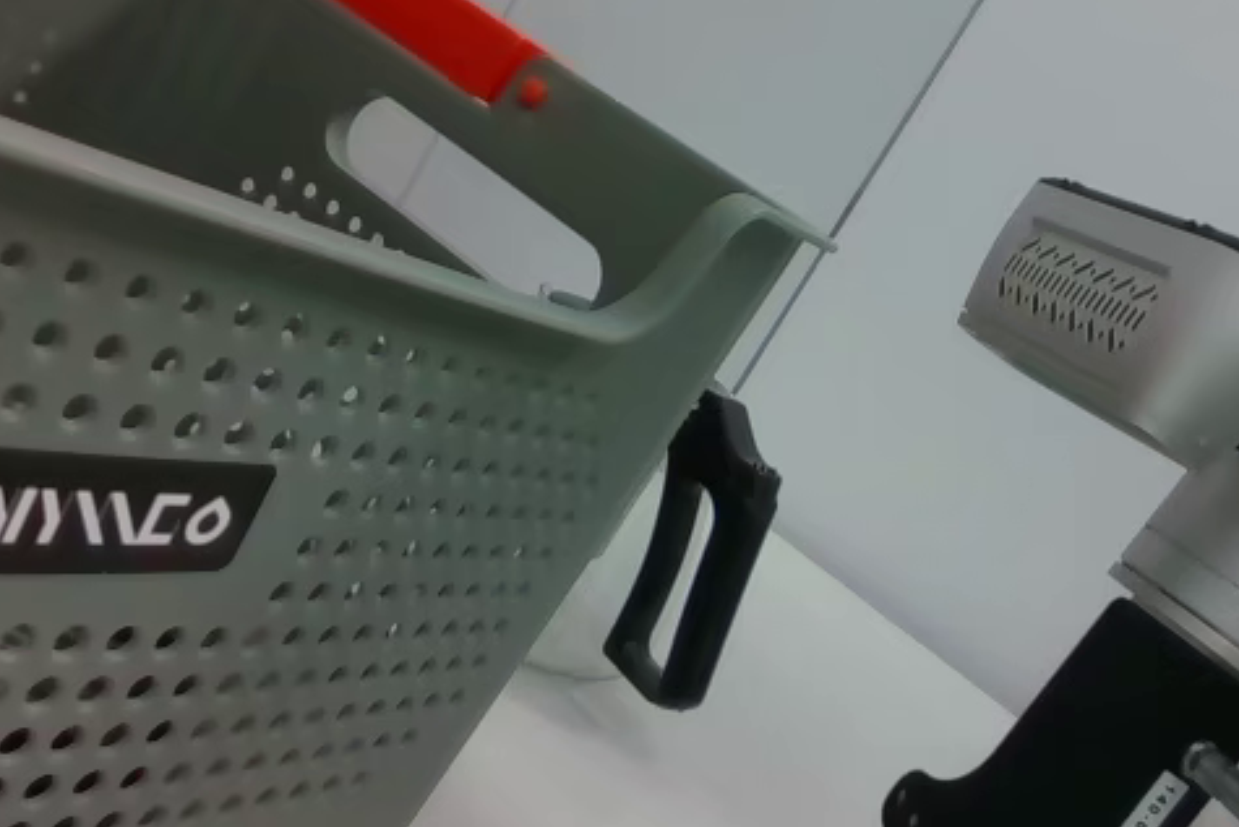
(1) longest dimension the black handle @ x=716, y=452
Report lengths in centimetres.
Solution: 10.6 centimetres or so.
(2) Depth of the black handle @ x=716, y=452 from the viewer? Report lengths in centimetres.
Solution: The camera is 54.5 centimetres from the black handle @ x=716, y=452.
